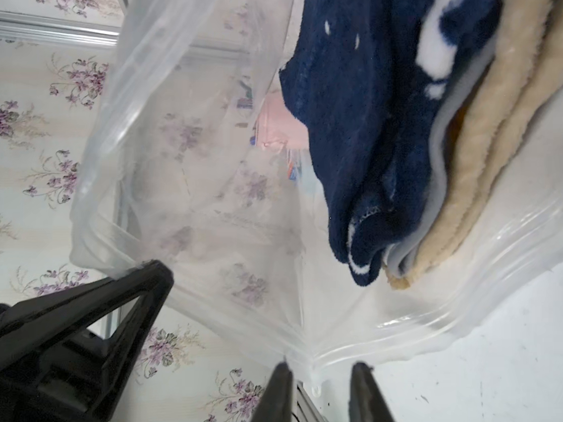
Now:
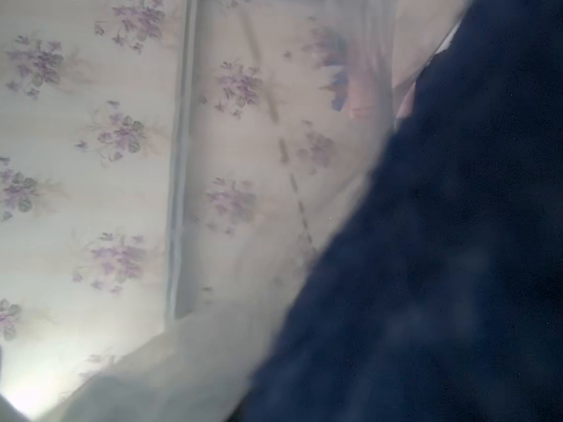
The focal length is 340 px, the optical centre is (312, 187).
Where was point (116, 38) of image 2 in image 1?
[69, 97]
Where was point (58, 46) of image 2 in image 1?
[15, 104]
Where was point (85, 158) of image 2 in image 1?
[34, 201]
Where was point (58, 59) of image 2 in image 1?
[13, 116]
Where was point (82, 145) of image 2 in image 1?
[32, 190]
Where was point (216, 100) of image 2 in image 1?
[160, 146]
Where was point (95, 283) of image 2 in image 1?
hidden
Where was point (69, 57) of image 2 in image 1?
[25, 113]
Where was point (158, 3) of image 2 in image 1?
[109, 68]
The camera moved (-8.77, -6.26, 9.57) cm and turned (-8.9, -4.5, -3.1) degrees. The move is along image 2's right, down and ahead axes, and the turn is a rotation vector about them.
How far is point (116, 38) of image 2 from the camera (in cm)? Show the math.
In image 1: (69, 97)
Lens distortion: small, but non-square pixels can throw off triangulation
Depth ~ 67.2 cm
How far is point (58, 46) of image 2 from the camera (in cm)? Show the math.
In image 1: (15, 104)
Lens distortion: small, but non-square pixels can throw off triangulation
Depth ~ 65.5 cm
